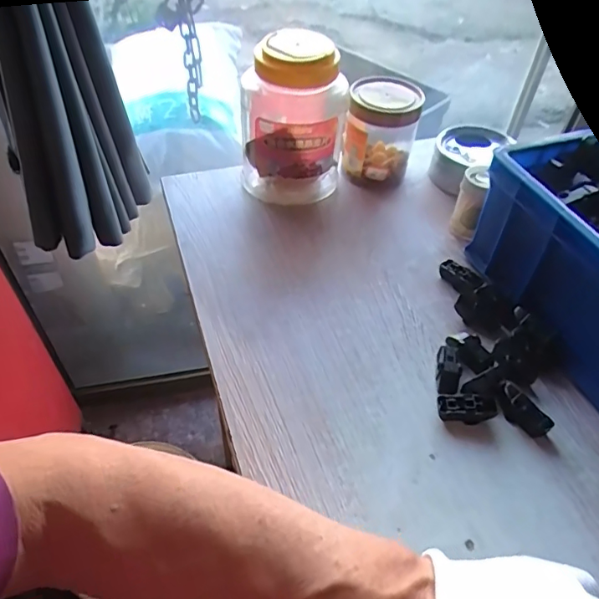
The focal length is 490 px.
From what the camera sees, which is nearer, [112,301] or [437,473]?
[437,473]

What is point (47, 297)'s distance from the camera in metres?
1.188

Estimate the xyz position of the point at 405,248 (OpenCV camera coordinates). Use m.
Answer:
(0.118, -0.057, 0.552)

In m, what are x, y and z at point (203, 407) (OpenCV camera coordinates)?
(-0.243, 0.273, 1.252)

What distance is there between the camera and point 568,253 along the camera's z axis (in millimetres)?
409

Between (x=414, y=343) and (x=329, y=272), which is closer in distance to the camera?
(x=414, y=343)

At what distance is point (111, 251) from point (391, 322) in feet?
3.314

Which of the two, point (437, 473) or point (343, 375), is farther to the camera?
point (343, 375)

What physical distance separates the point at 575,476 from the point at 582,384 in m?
0.082

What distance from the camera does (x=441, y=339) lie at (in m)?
0.460

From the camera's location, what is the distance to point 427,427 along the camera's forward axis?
401 millimetres

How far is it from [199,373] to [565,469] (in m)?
0.968

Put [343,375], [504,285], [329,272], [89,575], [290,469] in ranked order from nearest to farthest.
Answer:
[89,575], [290,469], [343,375], [504,285], [329,272]

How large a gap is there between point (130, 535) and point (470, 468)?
25.4 centimetres

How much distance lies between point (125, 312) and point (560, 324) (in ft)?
3.498

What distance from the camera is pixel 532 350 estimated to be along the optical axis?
1.439 feet

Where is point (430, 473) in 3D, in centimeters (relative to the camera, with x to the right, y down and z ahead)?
(10.0, 13.3, 37.9)

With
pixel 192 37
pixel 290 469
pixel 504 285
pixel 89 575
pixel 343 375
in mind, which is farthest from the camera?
pixel 192 37

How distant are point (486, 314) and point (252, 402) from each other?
0.239 meters

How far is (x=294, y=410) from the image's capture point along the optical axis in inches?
16.07

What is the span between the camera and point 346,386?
426 millimetres

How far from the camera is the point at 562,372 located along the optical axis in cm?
43.2

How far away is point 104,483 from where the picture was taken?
26.7cm
